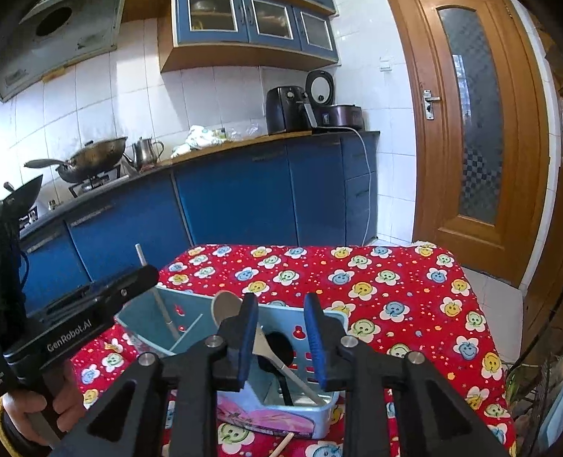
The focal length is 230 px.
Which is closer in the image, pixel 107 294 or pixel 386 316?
pixel 107 294

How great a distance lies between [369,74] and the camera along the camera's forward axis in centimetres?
114.3

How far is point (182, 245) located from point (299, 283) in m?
0.514

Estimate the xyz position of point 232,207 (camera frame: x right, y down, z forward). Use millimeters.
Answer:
(-175, -77, 798)

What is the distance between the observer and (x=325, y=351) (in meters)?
0.073

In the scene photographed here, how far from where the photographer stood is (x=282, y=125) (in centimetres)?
111.1

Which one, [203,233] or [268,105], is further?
[268,105]

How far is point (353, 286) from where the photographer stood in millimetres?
308

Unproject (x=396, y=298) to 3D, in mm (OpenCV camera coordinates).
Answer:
(159, 94, 271)

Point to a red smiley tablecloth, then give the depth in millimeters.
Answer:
(408, 281), 298 millimeters

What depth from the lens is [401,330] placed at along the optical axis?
21.9 cm

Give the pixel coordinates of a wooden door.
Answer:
(474, 133)

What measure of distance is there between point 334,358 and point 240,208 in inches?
30.68

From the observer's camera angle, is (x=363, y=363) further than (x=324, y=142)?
No

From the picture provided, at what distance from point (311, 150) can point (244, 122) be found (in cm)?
54.4

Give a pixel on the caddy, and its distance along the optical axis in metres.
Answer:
(315,410), 0.106 metres

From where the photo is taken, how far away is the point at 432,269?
30.9 cm

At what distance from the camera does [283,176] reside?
91.4 cm

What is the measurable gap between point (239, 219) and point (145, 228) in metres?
0.347

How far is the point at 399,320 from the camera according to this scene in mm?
235
